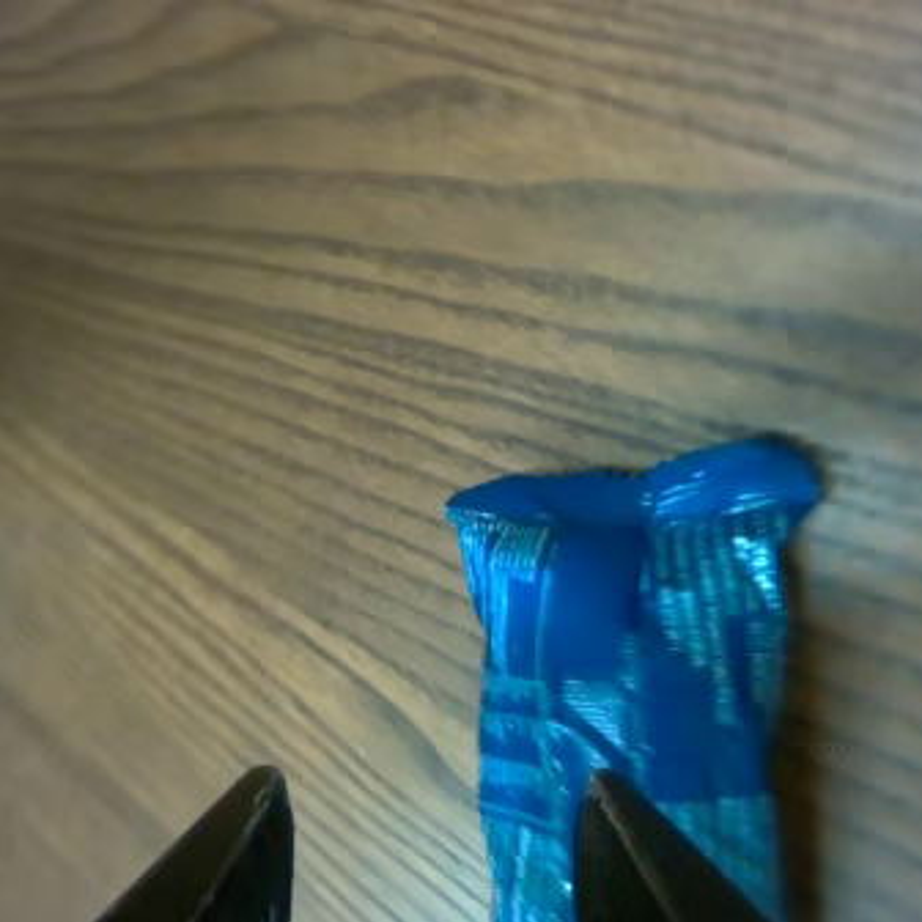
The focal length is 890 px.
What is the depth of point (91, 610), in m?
0.238
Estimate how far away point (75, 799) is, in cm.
24.4
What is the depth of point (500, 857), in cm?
14.6
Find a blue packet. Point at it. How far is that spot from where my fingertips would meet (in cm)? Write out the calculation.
Where the fingertips would meet: pixel (426, 817), depth ~ 9.5 cm
Blue packet: pixel (621, 563), depth ~ 14.4 cm
Forward = object depth - fingertip depth = 14.4 - 9.5 = 4.9 cm
Right of the fingertips ~ 3.1 cm
Down from the fingertips ~ -2.3 cm
Straight-line distance = sqrt(forward**2 + right**2 + down**2) = sqrt(4.9**2 + 3.1**2 + (-2.3)**2) = 6.2 cm
